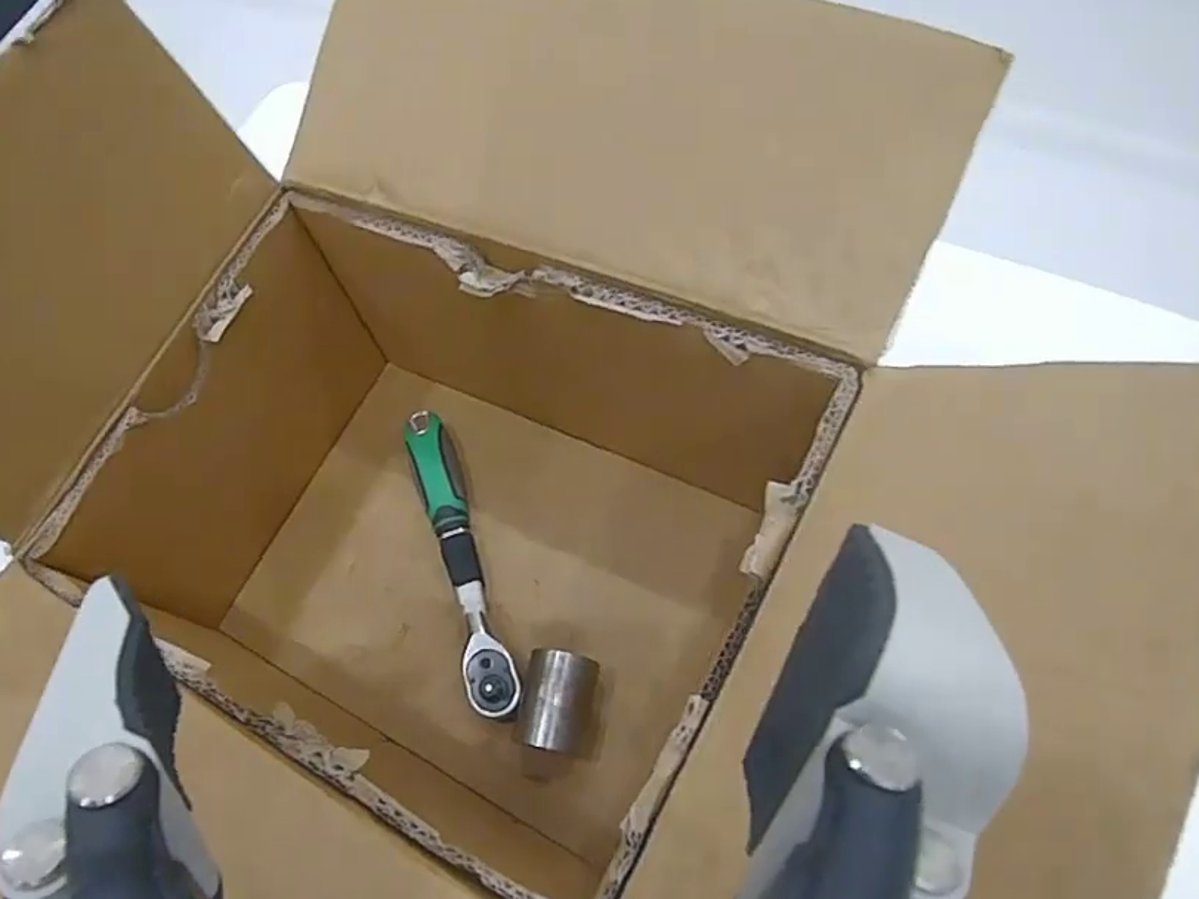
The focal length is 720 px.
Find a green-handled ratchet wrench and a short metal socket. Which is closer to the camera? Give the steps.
Green-handled ratchet wrench: at (441, 506), depth: about 43.2 cm
Short metal socket: at (558, 701), depth: about 37.0 cm
Depths: 37.0 < 43.2
Closer to the camera: short metal socket
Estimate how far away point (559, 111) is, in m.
0.323
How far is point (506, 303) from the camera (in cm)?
36.0
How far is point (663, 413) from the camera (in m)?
0.373
